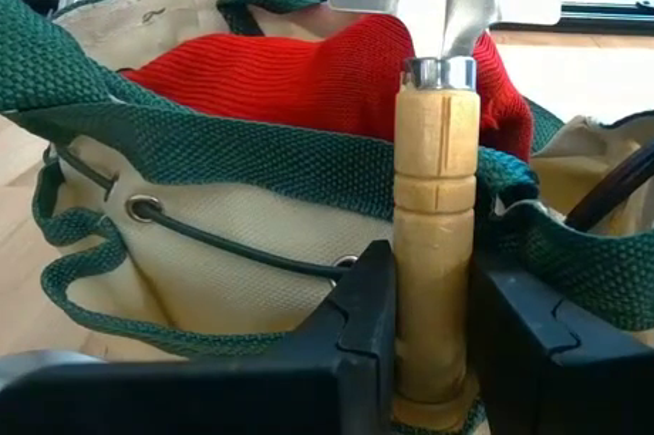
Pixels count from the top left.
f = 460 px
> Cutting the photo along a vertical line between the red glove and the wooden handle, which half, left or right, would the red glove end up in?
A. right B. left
B
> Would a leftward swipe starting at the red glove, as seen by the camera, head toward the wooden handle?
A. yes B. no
B
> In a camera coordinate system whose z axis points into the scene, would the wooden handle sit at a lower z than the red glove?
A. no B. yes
B
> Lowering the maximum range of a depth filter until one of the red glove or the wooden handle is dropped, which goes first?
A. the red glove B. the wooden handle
A
